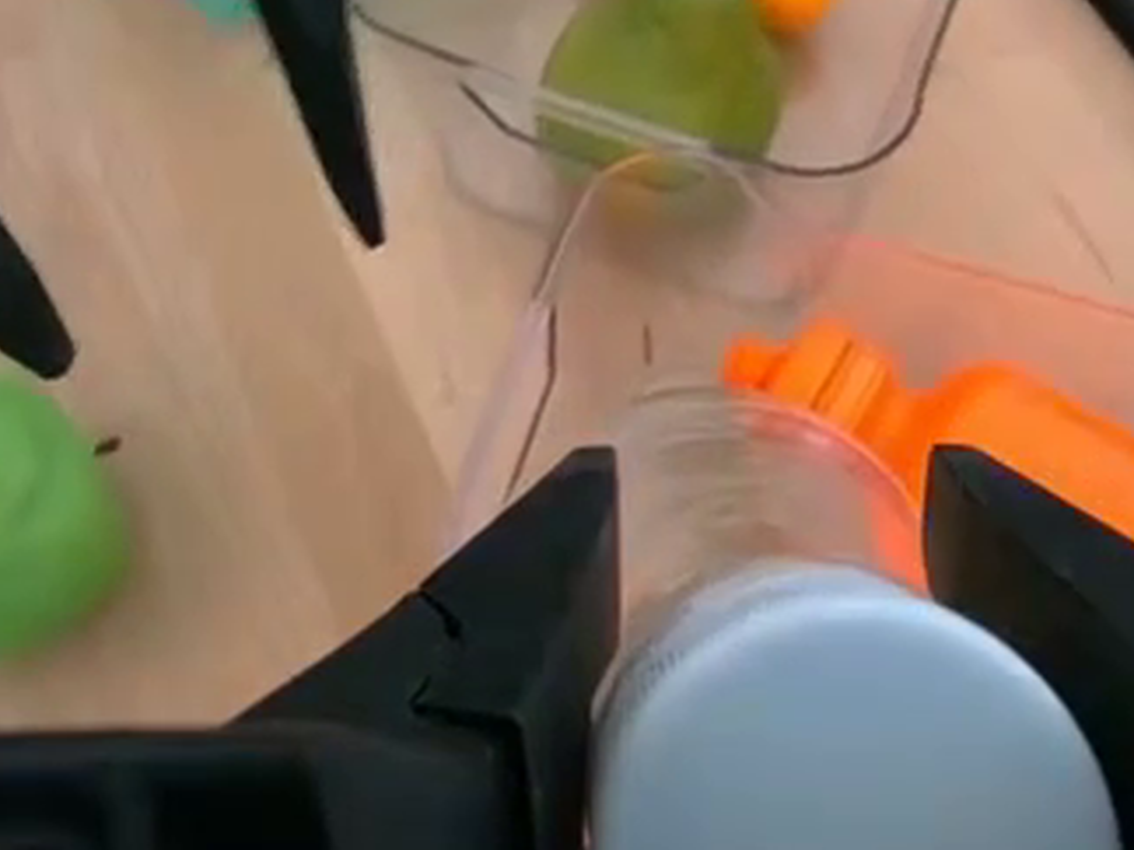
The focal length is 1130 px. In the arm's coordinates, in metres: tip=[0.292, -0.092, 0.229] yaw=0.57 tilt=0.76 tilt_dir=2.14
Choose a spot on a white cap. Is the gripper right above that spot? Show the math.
White cap: at (852, 781)
Going straight down, the gripper lands at: (690, 673)
Error right in the picture ~ 0.000 m
Error up in the picture ~ -0.026 m
Picture right, in the arm's axes = (cos(yaw), sin(yaw)) = (cos(0.57), sin(0.57)) = (0.842, 0.540)
Picture up, in the arm's axes = (-sin(yaw), cos(yaw)) = (-0.540, 0.842)
Move = error right * picture right + error up * picture up = 0.000 * (0.842, 0.540) + (-0.026) * (-0.540, 0.842) = (0.014, -0.022) m
Goal = tip + move = (0.292, -0.092) + (0.014, -0.022) = (0.306, -0.114) m
Length of the move = sqrt(0.014**2 + (-0.022)**2) = 0.026 m
Lined up (within 0.02 m)? 0.026 >= 0.02, so no
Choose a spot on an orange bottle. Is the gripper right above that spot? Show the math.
Orange bottle: at (992, 407)
Going straight down, the gripper lands at: (690, 673)
Error right in the picture ~ 0.076 m
Error up in the picture ~ 0.061 m
Picture right, in the arm's axes = (cos(yaw), sin(yaw)) = (cos(0.57), sin(0.57)) = (0.842, 0.540)
Picture up, in the arm's axes = (-sin(yaw), cos(yaw)) = (-0.540, 0.842)
Move = error right * picture right + error up * picture up = 0.076 * (0.842, 0.540) + 0.061 * (-0.540, 0.842) = (0.031, 0.092) m
Goal = tip + move = (0.292, -0.092) + (0.031, 0.092) = (0.323, 0.000) m
Length of the move = sqrt(0.031**2 + 0.092**2) = 0.097 m
Lined up (within 0.02 m)? 0.097 >= 0.02, so no
